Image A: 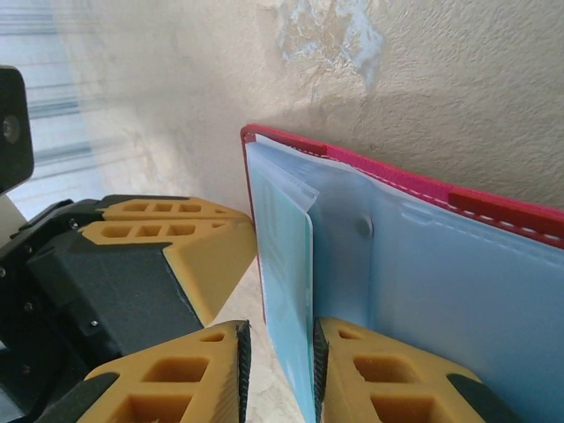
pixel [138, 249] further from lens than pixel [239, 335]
yes
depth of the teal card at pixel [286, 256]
11.0 centimeters
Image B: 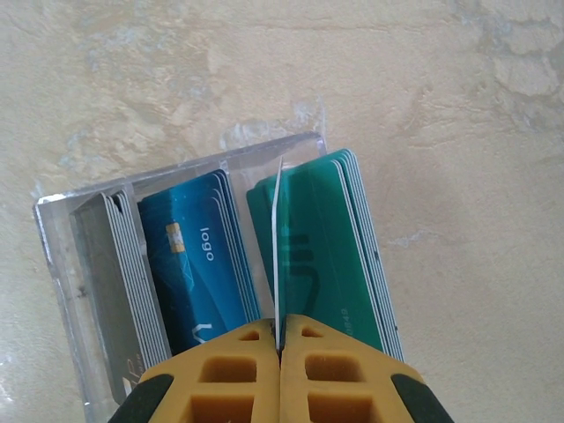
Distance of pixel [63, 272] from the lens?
16.0 centimeters
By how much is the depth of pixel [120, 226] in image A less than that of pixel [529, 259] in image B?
6.9 centimeters
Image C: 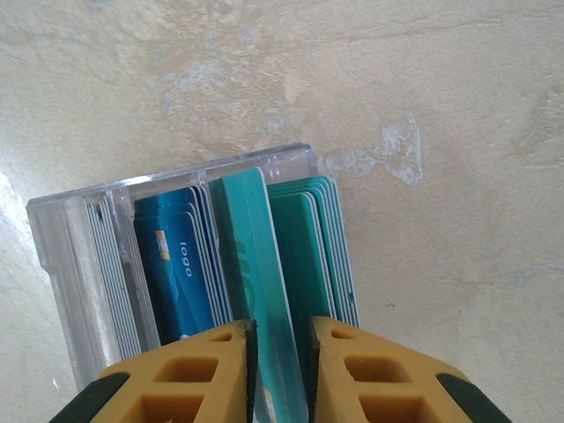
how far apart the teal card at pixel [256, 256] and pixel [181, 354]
3.2 centimeters
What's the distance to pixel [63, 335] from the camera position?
17.1 centimeters
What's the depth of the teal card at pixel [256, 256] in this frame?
9.4 centimeters
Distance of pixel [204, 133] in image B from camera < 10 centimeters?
no
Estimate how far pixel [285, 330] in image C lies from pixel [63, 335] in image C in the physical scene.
13.8 centimeters
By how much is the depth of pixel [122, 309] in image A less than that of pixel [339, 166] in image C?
3.8 centimeters
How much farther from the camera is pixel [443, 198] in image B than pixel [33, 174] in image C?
2.8 centimeters
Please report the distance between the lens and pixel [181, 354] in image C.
7.2 centimeters
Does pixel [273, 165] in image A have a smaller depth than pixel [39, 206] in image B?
yes
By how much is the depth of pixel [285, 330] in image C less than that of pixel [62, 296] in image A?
2.8 centimeters
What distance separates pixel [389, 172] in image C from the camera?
16.0 centimeters
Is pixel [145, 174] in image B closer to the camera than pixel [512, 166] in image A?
no
